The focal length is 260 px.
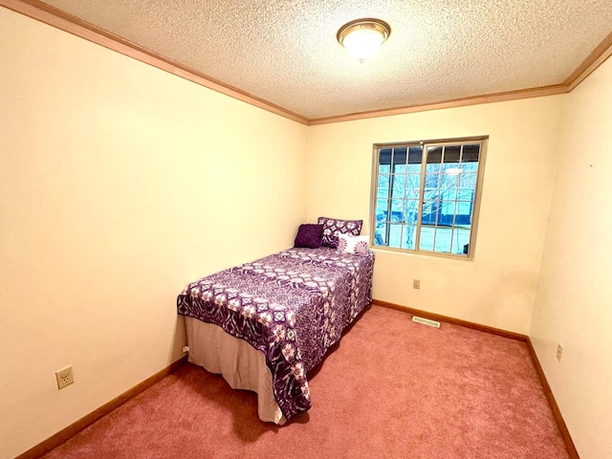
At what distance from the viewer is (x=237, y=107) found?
241 cm

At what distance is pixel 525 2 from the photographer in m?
1.21

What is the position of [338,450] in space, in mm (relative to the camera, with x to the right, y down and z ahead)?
(178, 1230, 1427)

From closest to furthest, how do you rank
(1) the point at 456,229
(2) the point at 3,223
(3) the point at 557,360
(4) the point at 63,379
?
(2) the point at 3,223 → (4) the point at 63,379 → (3) the point at 557,360 → (1) the point at 456,229

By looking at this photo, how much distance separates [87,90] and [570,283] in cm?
323

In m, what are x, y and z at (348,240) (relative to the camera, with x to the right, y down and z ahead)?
(0.50, 0.13, 3.03)

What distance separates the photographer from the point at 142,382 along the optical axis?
1.85 meters

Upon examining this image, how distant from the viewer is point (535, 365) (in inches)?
84.1

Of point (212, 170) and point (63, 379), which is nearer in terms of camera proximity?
point (63, 379)

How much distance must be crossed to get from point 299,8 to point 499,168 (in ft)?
7.45

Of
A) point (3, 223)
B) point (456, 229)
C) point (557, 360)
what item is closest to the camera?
point (3, 223)

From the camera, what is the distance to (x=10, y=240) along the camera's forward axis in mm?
1245

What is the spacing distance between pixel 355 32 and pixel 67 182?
5.90ft

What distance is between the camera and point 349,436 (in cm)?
151

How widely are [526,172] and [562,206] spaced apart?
480 mm

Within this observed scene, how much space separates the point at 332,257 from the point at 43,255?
2.21m

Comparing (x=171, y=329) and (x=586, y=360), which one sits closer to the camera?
(x=586, y=360)

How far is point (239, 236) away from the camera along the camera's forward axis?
102 inches

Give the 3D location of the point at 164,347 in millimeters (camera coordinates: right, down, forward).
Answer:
(-1089, 912, 1982)

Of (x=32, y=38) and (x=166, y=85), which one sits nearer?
(x=32, y=38)

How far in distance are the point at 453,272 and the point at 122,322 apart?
9.83ft

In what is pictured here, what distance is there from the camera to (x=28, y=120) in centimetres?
126

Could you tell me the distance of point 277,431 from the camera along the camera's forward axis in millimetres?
1537
